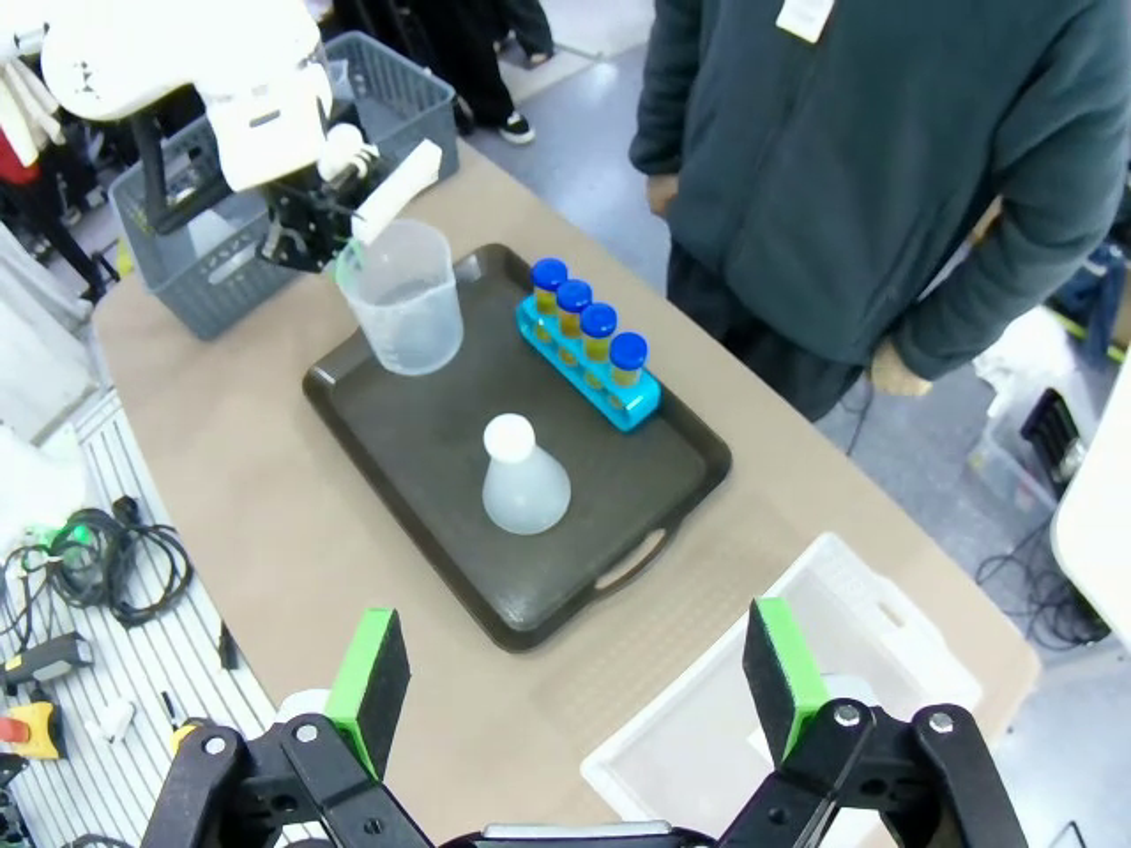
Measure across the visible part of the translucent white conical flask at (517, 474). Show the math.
True span ≈ 7.3 cm
Endpoints: (486, 474), (566, 474)
Span in pixels = 566 - 486 = 80 px
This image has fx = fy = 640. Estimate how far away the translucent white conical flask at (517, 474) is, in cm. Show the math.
Depth = focal length × true span / span in pixels = 640 × 7.3 / 80 = 58.4 cm
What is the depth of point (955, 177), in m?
0.445
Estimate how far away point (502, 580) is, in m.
0.586
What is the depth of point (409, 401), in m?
0.673
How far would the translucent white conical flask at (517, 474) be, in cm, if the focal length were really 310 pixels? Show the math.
Depth = focal length × true span / span in pixels = 310 × 7.3 / 80 = 28.3 cm
